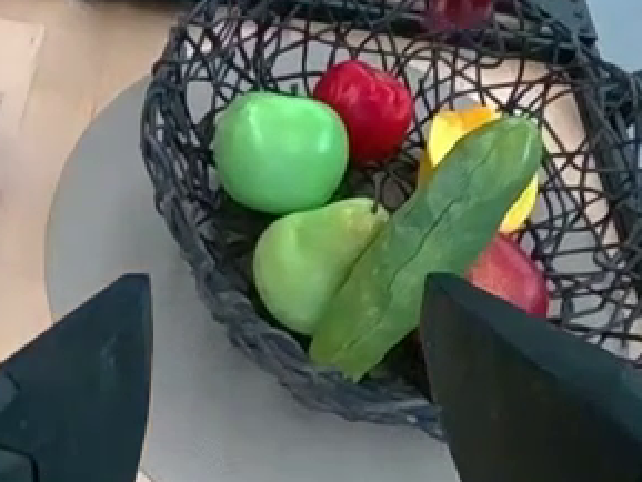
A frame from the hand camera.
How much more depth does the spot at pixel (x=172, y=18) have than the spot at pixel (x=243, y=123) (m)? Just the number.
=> 0.144
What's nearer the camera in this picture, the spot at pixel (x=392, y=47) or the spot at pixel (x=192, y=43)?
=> spot at pixel (x=192, y=43)
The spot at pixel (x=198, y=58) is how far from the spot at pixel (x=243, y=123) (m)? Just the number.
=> 0.050
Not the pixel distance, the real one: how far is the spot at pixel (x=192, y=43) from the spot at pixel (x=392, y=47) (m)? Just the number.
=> 0.210
